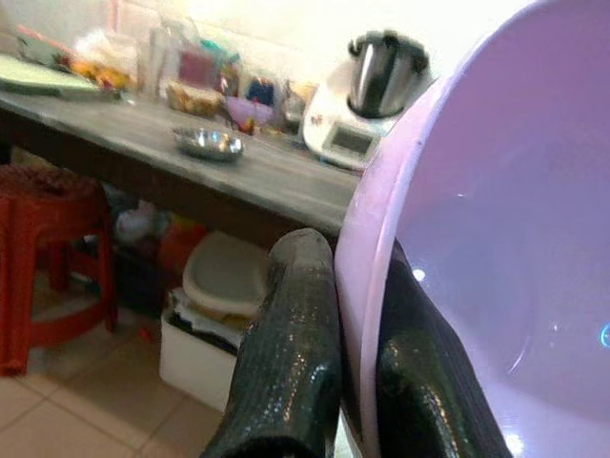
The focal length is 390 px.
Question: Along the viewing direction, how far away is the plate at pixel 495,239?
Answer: About 133 mm.

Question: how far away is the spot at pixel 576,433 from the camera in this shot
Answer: About 134 mm.

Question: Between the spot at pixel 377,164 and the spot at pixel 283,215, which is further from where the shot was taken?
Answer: The spot at pixel 283,215.

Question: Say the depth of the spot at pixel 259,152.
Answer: About 875 mm.

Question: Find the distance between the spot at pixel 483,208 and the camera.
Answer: About 128 mm.

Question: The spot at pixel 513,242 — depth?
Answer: About 136 mm.

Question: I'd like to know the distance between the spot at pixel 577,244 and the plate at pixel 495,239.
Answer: About 32 mm.

